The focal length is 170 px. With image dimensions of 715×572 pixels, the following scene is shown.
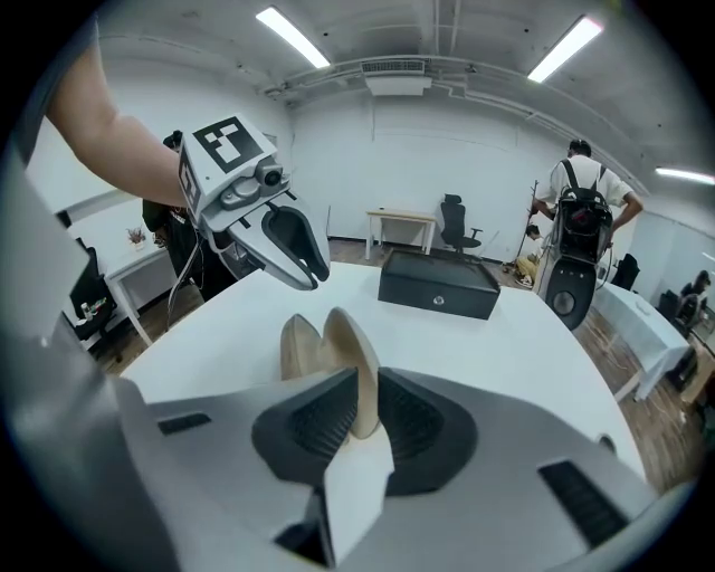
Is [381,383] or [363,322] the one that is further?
[363,322]

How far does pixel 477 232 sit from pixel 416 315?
3.538 meters

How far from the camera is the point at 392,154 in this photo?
104.08 inches

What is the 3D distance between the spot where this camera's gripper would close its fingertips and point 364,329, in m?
0.193

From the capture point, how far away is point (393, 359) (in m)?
0.243

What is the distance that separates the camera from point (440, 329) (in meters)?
0.298

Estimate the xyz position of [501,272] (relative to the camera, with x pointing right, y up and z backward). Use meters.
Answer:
(2.740, 0.221, -2.747)

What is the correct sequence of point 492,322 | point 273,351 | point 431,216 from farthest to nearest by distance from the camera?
1. point 431,216
2. point 492,322
3. point 273,351

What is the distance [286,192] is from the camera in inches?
6.66

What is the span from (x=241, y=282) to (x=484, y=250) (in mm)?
3941

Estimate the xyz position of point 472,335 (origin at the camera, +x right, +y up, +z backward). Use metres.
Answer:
(0.211, -0.100, -0.280)

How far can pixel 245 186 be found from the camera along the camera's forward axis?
0.421 ft

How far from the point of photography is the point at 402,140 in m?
2.462

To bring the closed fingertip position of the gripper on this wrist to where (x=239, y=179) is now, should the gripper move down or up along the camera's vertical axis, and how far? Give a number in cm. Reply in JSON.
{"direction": "up", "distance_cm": 15.2}

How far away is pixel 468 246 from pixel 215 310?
327.7 centimetres

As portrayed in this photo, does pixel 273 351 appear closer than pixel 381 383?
No

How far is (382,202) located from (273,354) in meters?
3.418

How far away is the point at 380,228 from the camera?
3.269 meters

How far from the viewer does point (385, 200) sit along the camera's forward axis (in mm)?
3097

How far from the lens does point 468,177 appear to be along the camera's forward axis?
2.453 meters

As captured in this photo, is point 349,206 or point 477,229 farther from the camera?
point 349,206

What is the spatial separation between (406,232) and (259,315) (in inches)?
132.19

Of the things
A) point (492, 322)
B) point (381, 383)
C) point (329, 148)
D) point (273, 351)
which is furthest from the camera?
point (329, 148)

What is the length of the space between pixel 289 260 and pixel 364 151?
11.764ft

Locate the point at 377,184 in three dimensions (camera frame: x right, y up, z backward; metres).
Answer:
(0.310, 1.913, -2.997)

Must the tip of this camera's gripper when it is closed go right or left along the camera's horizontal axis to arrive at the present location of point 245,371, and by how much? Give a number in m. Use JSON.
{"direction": "left", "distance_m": 0.160}

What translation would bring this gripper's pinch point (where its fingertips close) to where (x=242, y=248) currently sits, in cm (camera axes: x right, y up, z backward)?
(-10.5, 8.6, -3.3)
